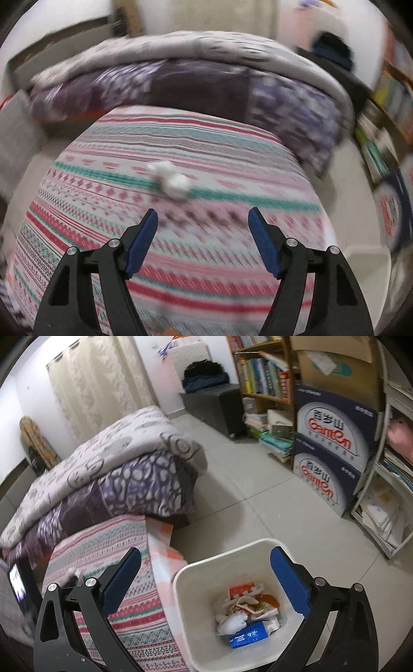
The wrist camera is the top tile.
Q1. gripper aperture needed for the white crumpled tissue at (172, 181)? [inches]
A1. 1.4 in

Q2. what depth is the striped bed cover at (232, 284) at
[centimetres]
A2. 15.7 cm

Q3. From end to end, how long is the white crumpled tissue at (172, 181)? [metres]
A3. 0.066 m

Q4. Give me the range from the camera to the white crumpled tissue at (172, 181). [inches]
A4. 8.0 in

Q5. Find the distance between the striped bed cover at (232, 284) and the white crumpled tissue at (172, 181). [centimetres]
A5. 15.5 cm

